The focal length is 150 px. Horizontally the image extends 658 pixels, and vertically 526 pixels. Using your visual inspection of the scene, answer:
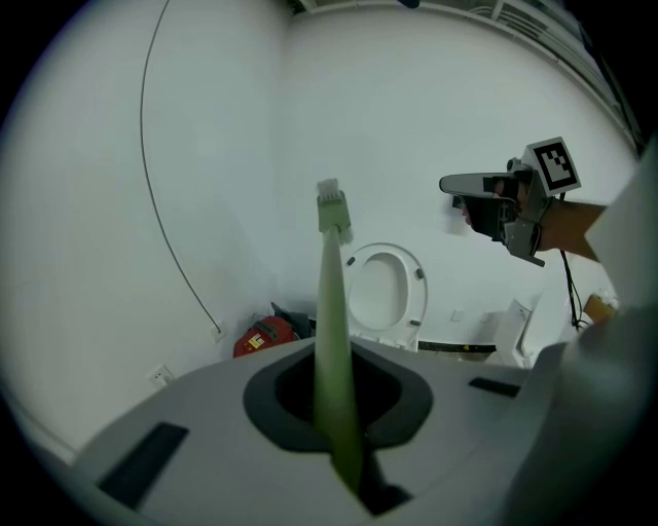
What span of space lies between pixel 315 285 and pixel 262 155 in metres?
0.858

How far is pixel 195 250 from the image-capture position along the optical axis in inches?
18.71

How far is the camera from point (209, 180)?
1.552 ft

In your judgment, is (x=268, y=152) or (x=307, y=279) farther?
(x=307, y=279)

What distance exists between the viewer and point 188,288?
1.493ft

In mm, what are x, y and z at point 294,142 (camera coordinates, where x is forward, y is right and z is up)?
(758, -205, 705)

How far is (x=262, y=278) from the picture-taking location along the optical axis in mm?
887

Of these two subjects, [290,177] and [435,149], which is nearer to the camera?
[435,149]

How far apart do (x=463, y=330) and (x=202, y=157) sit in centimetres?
172.1

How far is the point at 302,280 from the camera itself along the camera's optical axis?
106.8 centimetres

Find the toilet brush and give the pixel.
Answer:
(332, 329)

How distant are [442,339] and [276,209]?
145.6cm

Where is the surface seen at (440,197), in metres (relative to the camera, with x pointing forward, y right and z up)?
(0.656, 0.562, 0.332)

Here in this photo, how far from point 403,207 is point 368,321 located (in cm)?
58.2

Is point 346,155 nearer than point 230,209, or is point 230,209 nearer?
point 230,209

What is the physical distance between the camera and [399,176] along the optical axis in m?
0.679

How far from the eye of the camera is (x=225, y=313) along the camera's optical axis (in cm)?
63.8

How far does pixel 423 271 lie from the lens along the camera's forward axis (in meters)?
0.511
